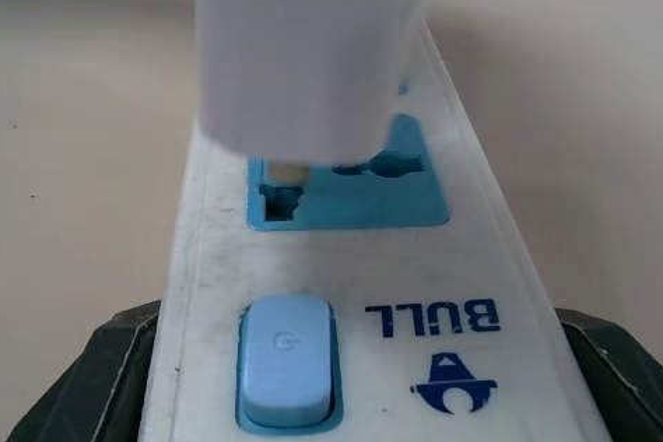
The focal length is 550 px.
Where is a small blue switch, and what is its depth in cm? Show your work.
Location: (286, 333)
Edges: (241, 361), (330, 361)
Size in pixels = 330 − 241 = 89 px
Real size ≈ 1.1 cm
Distance from the camera = focal length × real size / size in pixels = 550 × 1.1 / 89 = 6.8 cm
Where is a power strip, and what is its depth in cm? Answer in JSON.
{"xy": [431, 305], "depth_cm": 7.5}
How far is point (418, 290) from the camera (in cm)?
7.7
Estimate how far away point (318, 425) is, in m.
0.064
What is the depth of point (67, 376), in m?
0.075
